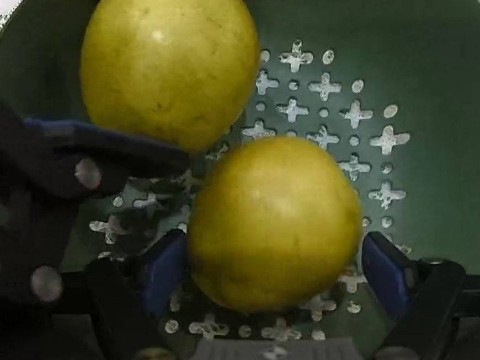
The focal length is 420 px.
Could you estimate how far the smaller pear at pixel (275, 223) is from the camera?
11.6cm.

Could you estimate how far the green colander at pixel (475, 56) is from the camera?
14.3cm.

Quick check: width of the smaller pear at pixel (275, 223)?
5.5cm.

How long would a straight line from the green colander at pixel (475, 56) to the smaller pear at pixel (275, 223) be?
9.9cm.

